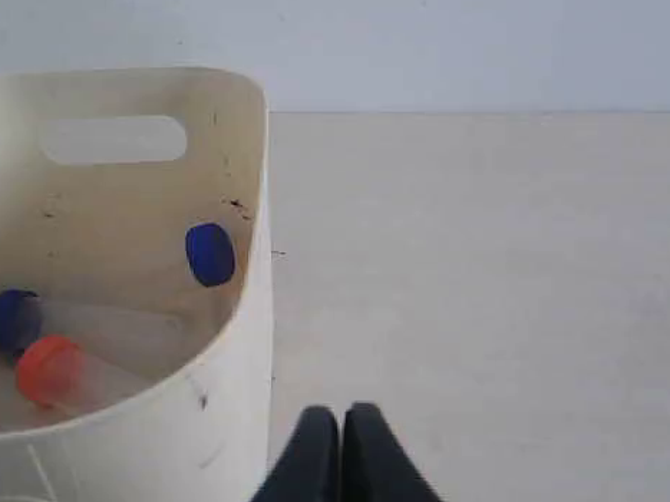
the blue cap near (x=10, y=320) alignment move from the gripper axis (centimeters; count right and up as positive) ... [-17.9, -9.2]
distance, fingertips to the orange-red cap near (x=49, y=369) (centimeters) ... 28.2
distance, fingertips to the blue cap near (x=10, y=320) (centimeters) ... 32.5
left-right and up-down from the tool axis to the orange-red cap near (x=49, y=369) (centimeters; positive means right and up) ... [-14.6, -10.2]
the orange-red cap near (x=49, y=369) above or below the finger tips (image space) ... above
